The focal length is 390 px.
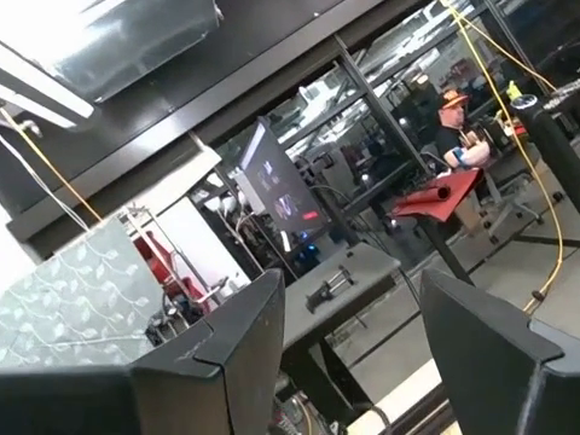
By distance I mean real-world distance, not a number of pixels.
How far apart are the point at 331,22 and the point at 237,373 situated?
382.5 centimetres

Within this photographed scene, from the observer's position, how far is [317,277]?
1.36 meters

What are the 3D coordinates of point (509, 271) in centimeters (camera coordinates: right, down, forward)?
(151.5, 37.2, 258.8)

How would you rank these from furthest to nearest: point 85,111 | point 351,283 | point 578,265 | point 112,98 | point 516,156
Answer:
point 112,98
point 516,156
point 85,111
point 578,265
point 351,283

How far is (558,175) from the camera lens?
204.3 cm

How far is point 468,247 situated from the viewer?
3292 millimetres

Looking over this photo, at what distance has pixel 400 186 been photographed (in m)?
3.66

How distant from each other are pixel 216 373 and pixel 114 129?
368.1 centimetres

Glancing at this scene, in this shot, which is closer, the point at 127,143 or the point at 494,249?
the point at 494,249

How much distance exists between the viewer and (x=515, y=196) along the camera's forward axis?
10.089 ft

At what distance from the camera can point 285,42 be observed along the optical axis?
3.43 metres

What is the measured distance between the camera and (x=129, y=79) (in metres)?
3.23

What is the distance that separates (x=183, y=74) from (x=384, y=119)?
180.3 cm

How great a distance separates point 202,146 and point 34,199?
1406 millimetres

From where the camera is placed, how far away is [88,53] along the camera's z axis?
2.75 m

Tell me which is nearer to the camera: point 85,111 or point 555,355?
point 555,355

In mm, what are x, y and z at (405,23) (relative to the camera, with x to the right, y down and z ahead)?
(1064, -1787, 3522)

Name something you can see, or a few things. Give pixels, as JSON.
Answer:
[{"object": "seated person", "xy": [459, 133]}]
